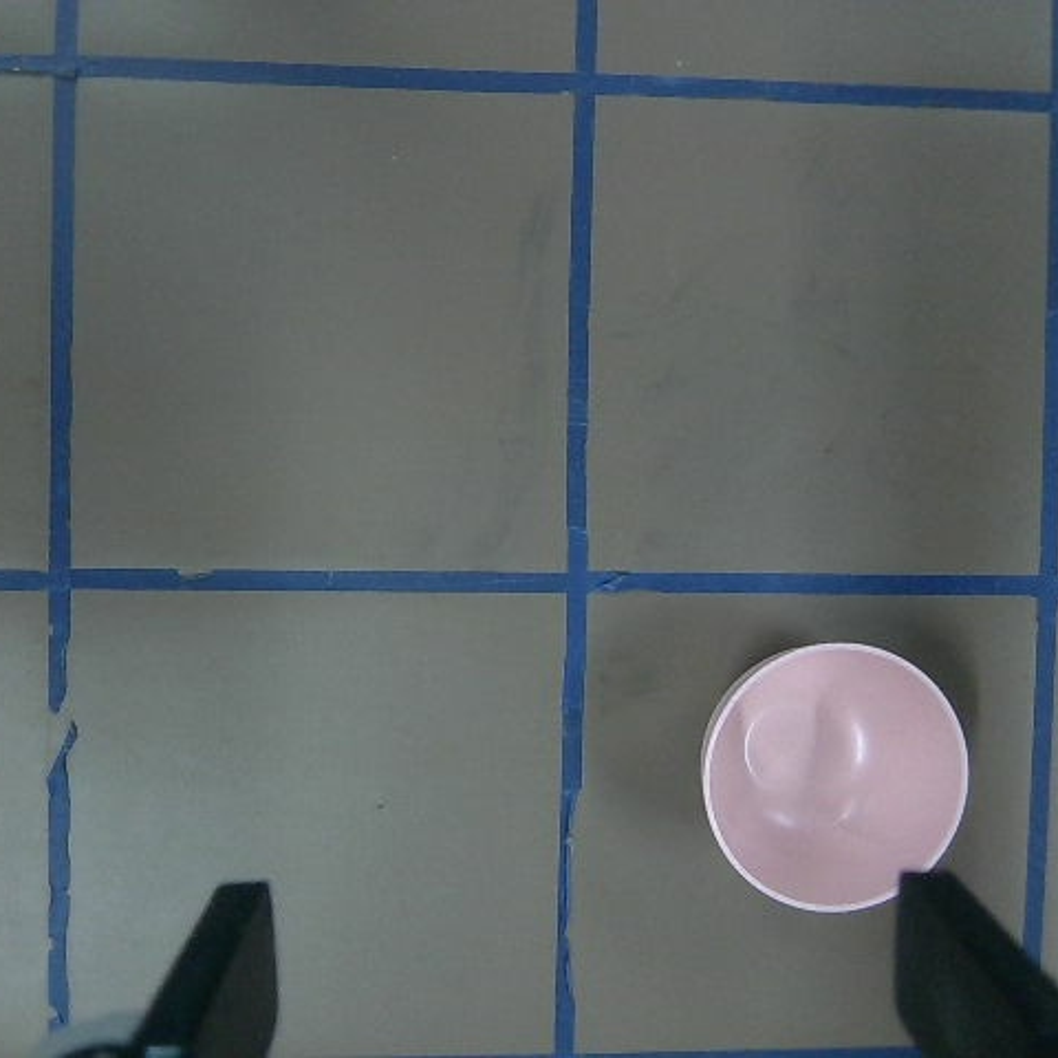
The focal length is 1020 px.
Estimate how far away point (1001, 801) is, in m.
0.51
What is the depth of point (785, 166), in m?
0.49
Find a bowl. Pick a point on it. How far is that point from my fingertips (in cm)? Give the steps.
Where the fingertips would meet: at (578, 900), depth ~ 16.0 cm
Bowl: at (834, 748), depth ~ 49.9 cm
Forward = object depth - fingertip depth = 49.9 - 16.0 = 33.9 cm
Right of the fingertips ~ 15.0 cm
Down from the fingertips ~ 4.7 cm
Straight-line distance = sqrt(forward**2 + right**2 + down**2) = sqrt(33.9**2 + 15.0**2 + 4.7**2) = 37.4 cm
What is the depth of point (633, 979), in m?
0.50
